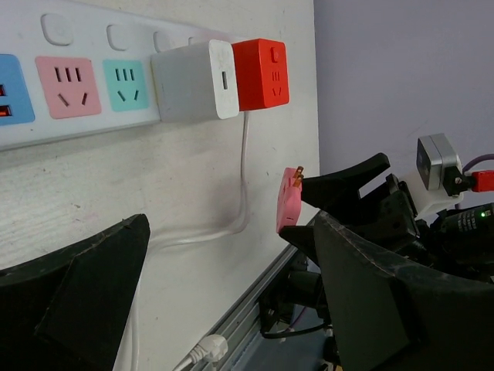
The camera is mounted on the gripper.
- To reach the charger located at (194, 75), which way would the pink plug need to slide across the image, right or left?
- left
- Does the charger have a width larger than 4cm? Write 1 for yes and 0 for no.
- 1
- where is the red adapter located at (261, 69) relative to the charger located at (194, 75) in camera left/right, up/down, forward/back terms? Report lengths in centimetres.
- 5.0cm right, then 2.2cm up, then 4.7cm forward
- compared to the pink plug, is the charger farther from or closer to the camera?
- closer
- Against the pink plug, is the red adapter down or up in the picture?
- up
